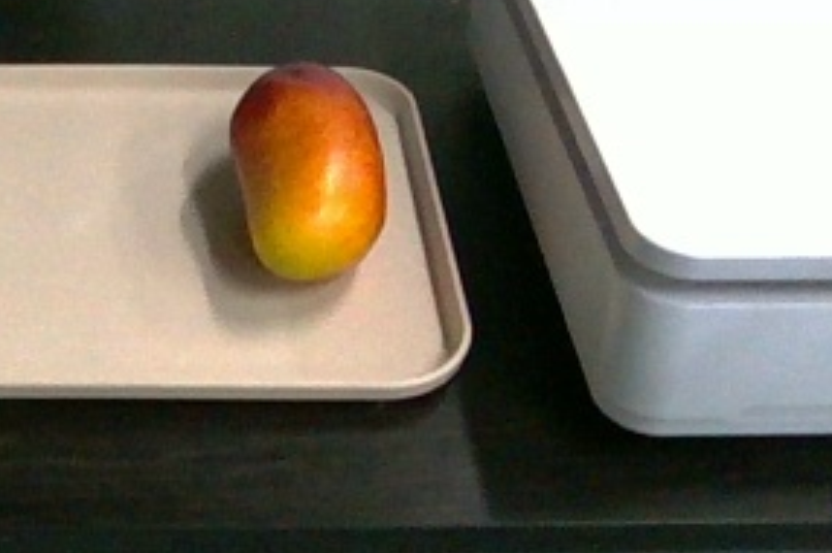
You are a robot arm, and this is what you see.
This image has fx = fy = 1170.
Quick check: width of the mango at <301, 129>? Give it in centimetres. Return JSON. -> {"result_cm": 5.8}
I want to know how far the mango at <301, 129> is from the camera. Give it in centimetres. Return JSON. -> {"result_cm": 45.2}
